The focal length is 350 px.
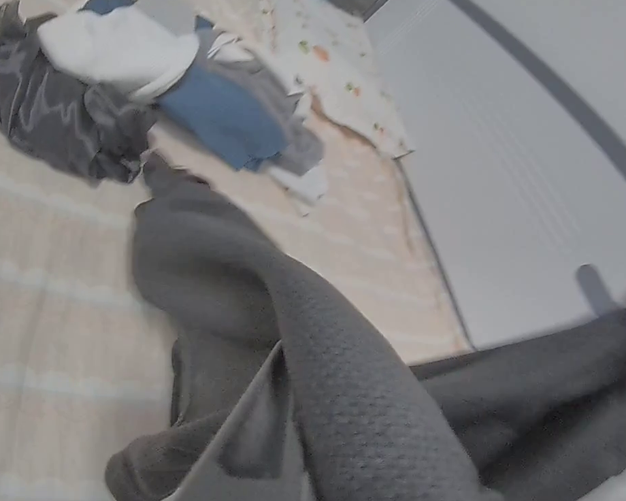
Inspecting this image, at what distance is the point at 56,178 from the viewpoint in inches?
11.37

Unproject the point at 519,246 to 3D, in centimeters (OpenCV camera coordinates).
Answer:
(38.8, 0.7, 61.8)

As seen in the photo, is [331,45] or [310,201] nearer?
[310,201]

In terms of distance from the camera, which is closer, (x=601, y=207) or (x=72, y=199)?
(x=72, y=199)

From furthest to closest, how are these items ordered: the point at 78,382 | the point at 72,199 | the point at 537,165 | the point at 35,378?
the point at 537,165
the point at 72,199
the point at 78,382
the point at 35,378

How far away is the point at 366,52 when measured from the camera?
0.992 metres

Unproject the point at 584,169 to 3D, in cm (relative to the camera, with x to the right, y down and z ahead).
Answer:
(50.4, -12.2, 54.1)

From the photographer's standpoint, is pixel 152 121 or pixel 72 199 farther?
pixel 152 121

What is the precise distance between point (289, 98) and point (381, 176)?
37.3 cm

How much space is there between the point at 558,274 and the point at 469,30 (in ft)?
2.239

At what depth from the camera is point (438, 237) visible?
755mm

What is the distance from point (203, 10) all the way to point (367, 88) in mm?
430

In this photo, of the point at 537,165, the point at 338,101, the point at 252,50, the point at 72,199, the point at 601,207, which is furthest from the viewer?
the point at 338,101

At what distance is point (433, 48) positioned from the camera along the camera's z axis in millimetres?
865

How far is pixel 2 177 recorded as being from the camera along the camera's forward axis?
0.248 meters

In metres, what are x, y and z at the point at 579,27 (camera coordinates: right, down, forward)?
(0.614, -0.464, 0.565)

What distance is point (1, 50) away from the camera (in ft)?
0.773

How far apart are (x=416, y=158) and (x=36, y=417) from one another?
2.802ft

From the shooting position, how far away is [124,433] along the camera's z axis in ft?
0.810

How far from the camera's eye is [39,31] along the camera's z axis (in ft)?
0.851

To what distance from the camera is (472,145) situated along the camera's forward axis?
2.400 feet

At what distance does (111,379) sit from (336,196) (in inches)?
18.66

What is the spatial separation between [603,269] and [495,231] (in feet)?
0.717
